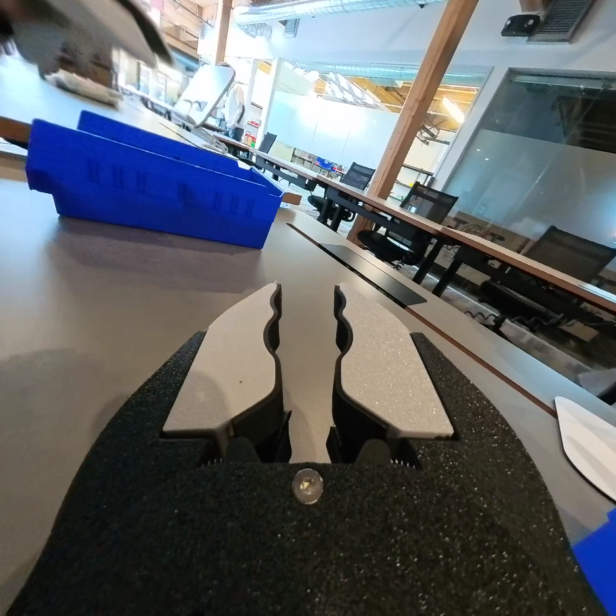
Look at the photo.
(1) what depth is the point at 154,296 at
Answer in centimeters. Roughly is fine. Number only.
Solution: 25
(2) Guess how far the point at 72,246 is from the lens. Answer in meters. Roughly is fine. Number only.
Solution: 0.27
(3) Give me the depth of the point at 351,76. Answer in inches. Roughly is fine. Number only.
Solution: 174
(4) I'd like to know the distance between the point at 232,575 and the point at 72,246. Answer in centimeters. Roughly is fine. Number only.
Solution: 35
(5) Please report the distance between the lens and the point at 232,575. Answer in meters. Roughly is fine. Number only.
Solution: 0.04
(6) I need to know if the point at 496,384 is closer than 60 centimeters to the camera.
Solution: Yes
